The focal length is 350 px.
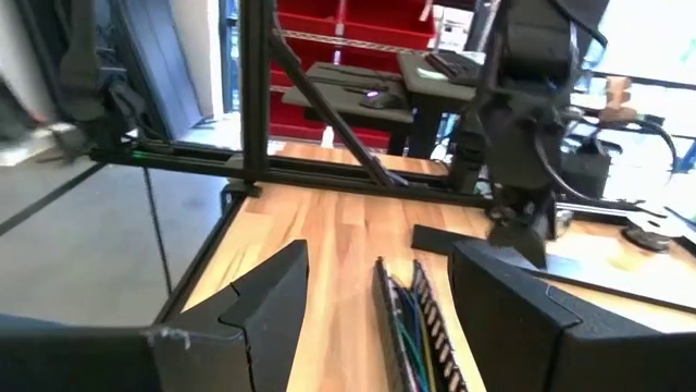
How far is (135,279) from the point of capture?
1.450m

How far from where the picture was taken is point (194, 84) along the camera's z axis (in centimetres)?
288.4

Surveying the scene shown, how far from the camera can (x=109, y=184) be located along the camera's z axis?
2066 millimetres

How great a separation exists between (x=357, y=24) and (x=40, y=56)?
1910 mm

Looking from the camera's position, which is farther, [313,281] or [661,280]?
[661,280]

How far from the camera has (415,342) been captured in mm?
346

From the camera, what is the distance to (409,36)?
207.4 centimetres

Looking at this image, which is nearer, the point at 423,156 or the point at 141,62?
the point at 423,156

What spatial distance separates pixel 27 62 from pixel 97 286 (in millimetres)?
1578

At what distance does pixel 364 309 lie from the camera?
0.385m

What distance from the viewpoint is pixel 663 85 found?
10.143ft

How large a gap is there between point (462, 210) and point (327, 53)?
181.9cm

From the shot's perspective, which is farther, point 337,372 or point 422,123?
point 422,123

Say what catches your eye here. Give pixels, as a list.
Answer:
- cables (412, 346)

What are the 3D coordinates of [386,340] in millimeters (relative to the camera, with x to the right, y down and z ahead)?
(38, 145, 355)

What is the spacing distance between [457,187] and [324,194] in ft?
0.763

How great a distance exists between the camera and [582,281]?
0.470 meters

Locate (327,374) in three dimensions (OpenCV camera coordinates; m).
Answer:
(-0.019, 0.159, 0.315)
